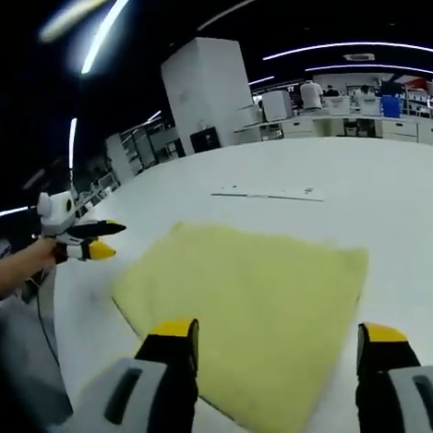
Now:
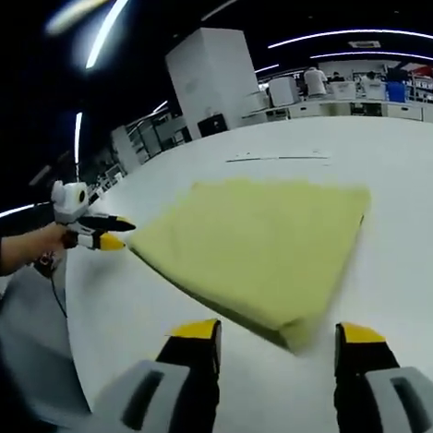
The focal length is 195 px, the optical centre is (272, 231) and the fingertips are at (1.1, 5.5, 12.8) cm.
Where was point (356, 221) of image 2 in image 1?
[353, 299]
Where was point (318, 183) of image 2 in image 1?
[310, 241]
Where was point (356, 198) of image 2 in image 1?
[354, 268]
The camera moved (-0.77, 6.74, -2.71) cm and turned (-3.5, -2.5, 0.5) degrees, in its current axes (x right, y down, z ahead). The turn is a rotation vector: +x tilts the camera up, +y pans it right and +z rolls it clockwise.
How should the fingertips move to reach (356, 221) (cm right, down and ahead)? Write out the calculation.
In image 1: (353, 299)
Lens distortion: too large to triangulate
Estimated depth ≈ 19.4 cm
Right of the camera ≈ 9.0 cm
Down from the camera ≈ -1.1 cm
From the fingertips = (right, down, depth) - fingertips = (9.0, -1.1, 19.4) - (1.1, 5.5, 12.8) = (7.9, -6.6, 6.6) cm
Is that point where the fingertips would close? no
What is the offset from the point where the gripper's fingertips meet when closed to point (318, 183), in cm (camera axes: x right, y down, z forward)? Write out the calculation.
In image 1: (310, 241)
Lens distortion: small
Corrected for the turn = (310, 241) rotated by (3.5, 2.5, -0.5) degrees = (319, 229)
Disparity in y = 229 - 183 = 46 px
Pixels from centre = 229 - 231 = -2 px
Depth = (focal length · move down - pixels from centre · move ahead) / disparity = (195 · 6.74 - (-2) · (-2.71)) / 46 = (1314.3 - 5.42) / 46 = 1308.88 / 46 = 28.5 cm
Right of the camera ≈ 7.0 cm
Down from the camera ≈ -7.4 cm
From the fingertips = (right, down, depth) - fingertips = (7.0, -7.4, 28.5) - (1.1, 5.5, 12.8) = (5.9, -12.9, 15.7) cm
Is that point where the fingertips would close? no
